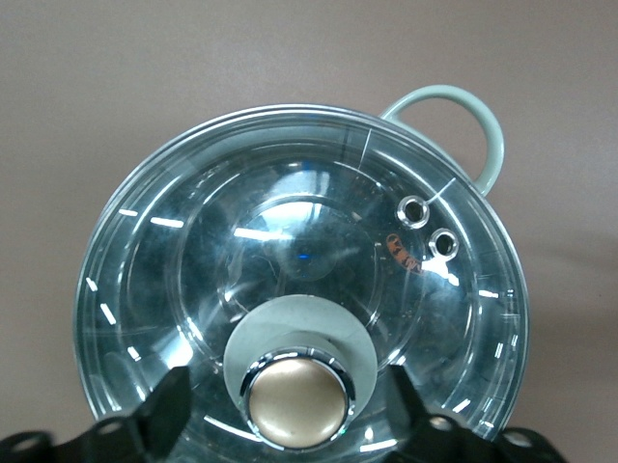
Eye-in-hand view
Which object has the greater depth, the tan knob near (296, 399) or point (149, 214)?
Point (149, 214)
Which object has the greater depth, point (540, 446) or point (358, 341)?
Point (358, 341)
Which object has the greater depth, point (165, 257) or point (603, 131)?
Point (603, 131)
